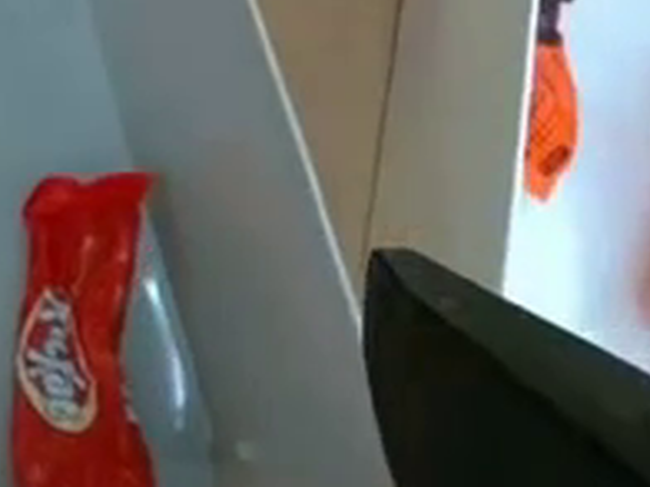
Prompt: If I'm looking through this camera, how far away is pixel (621, 435), in cm? Return JSON.
Response: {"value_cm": 7.7}

Prompt: If I'm looking through this camera, how far away is pixel (339, 1), in cm? Return JSON.
Response: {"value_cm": 31.4}

Prompt: If I'm looking through this camera, how far away is pixel (190, 352), in cm? Return JSON.
Response: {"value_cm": 26.7}

Prompt: If I'm looking through this camera, how far away is pixel (61, 323), in cm? Return JSON.
Response: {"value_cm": 24.5}

